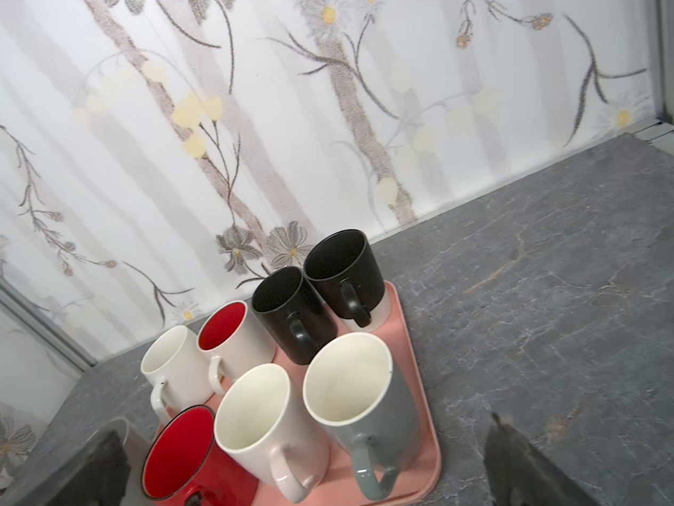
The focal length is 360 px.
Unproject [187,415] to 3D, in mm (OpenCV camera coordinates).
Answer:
(-164, 165, 386)

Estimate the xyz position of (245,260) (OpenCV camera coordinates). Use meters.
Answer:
(-0.181, 0.012, 0.704)

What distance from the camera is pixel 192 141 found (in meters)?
0.588

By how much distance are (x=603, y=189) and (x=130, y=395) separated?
0.779m

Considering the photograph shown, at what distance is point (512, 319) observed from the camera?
1.301ft

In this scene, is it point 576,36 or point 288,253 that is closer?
point 576,36

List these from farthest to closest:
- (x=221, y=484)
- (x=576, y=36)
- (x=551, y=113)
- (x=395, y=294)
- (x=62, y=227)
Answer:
(x=62, y=227) → (x=551, y=113) → (x=576, y=36) → (x=395, y=294) → (x=221, y=484)

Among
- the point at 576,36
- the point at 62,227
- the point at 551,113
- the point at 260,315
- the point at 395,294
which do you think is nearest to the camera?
the point at 260,315

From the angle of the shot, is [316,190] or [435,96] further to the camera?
[316,190]

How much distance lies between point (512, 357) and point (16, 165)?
813mm

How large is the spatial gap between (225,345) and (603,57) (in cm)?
63.2

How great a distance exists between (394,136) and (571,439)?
0.430 metres

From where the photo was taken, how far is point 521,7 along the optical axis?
1.645 feet

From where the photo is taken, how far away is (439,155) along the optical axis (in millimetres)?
600

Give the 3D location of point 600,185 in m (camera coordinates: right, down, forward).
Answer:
(0.323, -0.079, 0.478)

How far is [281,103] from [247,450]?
18.02 inches

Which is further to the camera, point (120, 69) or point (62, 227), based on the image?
point (62, 227)

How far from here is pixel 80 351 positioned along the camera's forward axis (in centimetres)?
82.0

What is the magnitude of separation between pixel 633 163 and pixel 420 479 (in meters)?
0.439

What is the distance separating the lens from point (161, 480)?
363mm

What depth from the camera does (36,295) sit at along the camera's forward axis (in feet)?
2.441

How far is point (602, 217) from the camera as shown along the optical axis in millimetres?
441

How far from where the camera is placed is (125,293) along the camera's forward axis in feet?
2.450
